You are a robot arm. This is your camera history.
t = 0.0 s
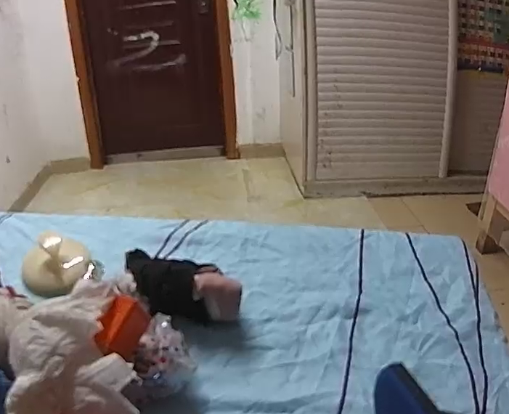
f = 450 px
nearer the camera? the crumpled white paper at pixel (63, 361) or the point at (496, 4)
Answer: crumpled white paper at pixel (63, 361)
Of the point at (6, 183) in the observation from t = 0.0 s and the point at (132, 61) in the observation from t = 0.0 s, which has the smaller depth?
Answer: point at (6, 183) in the observation from t = 0.0 s
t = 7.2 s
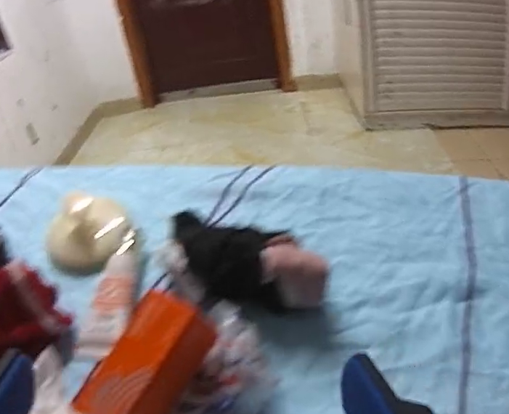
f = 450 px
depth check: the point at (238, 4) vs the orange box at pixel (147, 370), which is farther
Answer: point at (238, 4)
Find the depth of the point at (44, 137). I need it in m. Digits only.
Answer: 1.95
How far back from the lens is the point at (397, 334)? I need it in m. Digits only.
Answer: 0.20
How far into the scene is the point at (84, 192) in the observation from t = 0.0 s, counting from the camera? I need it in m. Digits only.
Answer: 2.34
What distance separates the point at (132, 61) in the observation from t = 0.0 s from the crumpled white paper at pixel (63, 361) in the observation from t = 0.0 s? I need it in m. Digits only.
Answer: 2.52
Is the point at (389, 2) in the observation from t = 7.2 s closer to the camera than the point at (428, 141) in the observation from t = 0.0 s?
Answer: yep
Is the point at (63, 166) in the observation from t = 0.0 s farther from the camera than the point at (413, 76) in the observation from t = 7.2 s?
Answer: yep
